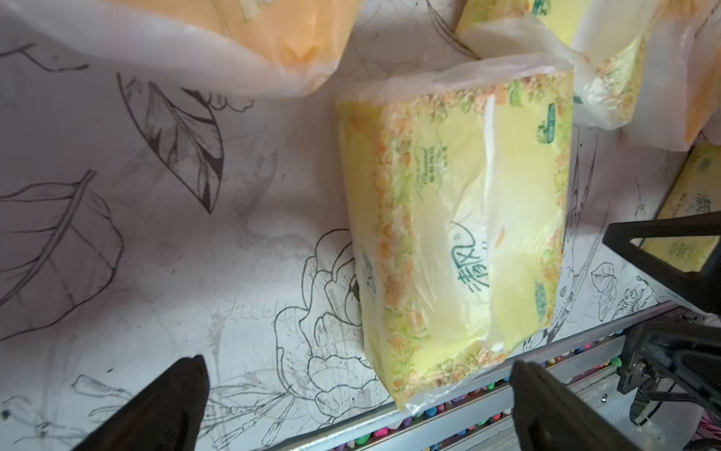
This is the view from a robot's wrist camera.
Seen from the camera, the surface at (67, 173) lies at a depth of 10cm.
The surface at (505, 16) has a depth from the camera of 12cm.
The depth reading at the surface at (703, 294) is 20cm.
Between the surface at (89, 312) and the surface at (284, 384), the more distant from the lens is the surface at (284, 384).
